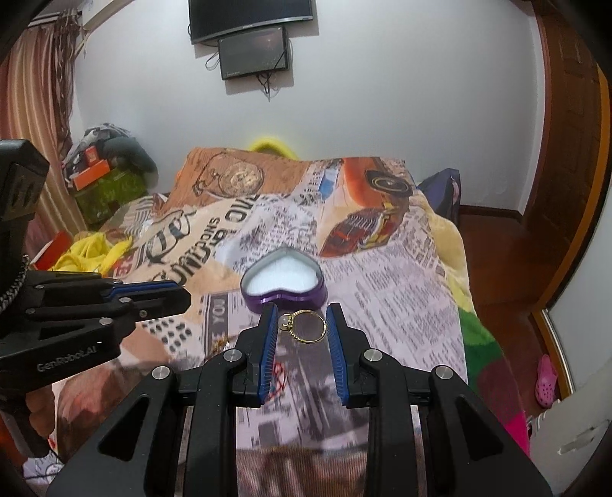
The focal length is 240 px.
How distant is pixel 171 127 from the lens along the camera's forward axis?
1275mm

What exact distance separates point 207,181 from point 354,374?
0.668m

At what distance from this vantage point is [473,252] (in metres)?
1.145

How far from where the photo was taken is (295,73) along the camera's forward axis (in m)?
1.053

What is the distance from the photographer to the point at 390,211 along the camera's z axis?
456mm

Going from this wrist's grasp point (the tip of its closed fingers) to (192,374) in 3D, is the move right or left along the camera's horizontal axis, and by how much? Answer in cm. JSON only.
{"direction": "left", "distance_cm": 3.7}

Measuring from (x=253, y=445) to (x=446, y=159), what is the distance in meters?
1.677

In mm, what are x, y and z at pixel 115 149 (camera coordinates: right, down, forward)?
(-1222, -693, 1112)

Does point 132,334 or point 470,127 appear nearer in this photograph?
point 132,334

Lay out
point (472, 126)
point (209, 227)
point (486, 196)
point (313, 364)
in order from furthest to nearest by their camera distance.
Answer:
point (486, 196), point (472, 126), point (209, 227), point (313, 364)

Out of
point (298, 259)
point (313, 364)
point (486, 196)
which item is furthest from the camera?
point (486, 196)

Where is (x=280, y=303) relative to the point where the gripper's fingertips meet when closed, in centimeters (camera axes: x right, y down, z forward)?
(-2.1, 2.1, 13.8)

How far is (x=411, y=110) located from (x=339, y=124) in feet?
1.509

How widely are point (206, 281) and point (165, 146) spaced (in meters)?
1.543

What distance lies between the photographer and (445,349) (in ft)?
0.645

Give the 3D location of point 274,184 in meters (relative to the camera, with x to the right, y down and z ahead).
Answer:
(-0.065, -0.181, 0.608)

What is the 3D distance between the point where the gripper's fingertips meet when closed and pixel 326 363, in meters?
0.102

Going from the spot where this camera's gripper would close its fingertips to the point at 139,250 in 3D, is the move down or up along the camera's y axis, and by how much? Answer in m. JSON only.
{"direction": "up", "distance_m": 0.041}

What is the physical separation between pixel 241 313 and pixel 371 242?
0.235 meters

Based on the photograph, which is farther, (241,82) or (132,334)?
(241,82)

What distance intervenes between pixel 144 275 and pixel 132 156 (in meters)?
1.498

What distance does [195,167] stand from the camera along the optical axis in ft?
2.179

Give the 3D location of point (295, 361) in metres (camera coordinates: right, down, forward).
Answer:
(-0.003, 0.103, 0.208)

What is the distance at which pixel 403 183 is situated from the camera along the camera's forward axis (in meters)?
0.610

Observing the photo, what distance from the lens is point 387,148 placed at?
1.274m

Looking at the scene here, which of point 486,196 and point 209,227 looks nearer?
point 209,227

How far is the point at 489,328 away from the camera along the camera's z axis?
744 millimetres
